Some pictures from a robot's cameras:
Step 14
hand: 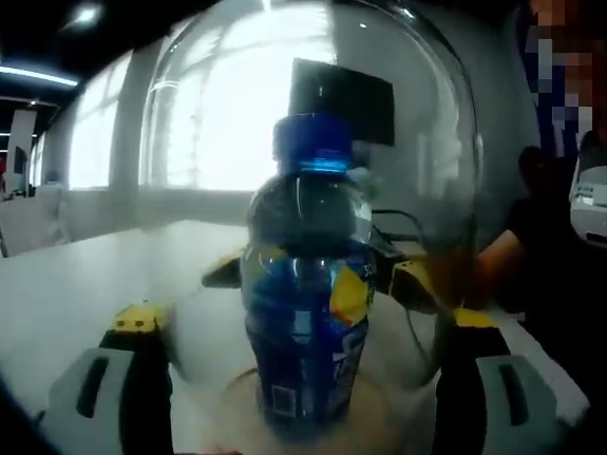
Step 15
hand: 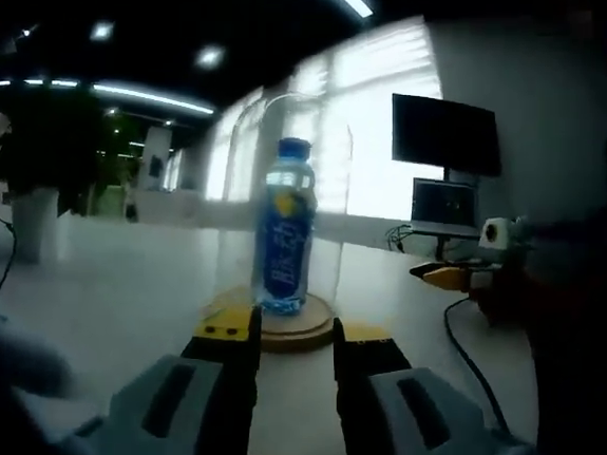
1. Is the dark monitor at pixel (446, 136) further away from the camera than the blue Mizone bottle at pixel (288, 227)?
Yes
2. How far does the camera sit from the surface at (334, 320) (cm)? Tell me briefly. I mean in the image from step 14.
Approximately 8.6 centimeters.
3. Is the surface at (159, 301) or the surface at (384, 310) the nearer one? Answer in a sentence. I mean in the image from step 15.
That's the surface at (159, 301).
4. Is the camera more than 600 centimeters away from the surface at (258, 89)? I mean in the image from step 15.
No
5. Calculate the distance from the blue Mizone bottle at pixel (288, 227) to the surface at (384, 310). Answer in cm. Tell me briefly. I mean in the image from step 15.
Just about 21.4 centimeters.
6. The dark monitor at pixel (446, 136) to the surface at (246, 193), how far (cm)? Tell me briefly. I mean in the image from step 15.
~110.6 centimeters
